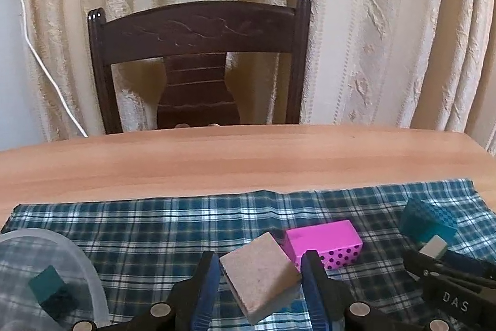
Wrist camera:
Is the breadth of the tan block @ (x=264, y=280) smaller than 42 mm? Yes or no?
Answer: yes
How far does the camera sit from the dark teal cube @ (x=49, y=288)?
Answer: approx. 14.9 cm
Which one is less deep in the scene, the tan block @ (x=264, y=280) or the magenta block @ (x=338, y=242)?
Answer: the tan block
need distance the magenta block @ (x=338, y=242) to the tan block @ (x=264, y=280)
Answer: approx. 11.1 cm
